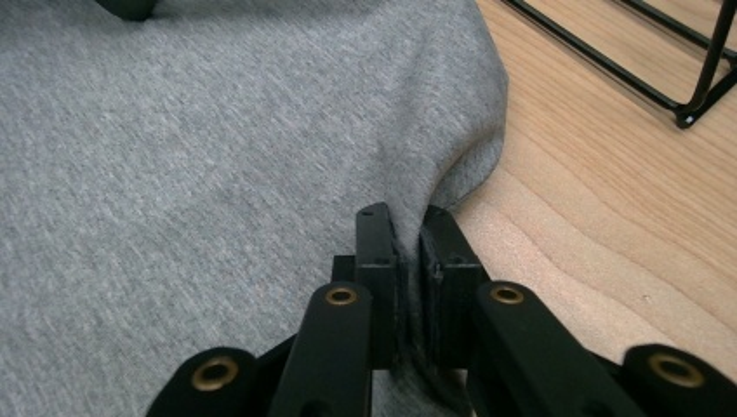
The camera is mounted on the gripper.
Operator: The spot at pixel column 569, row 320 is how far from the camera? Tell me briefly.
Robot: The camera sees the spot at pixel column 569, row 320 at a depth of 0.106 metres.
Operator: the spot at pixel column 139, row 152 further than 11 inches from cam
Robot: no
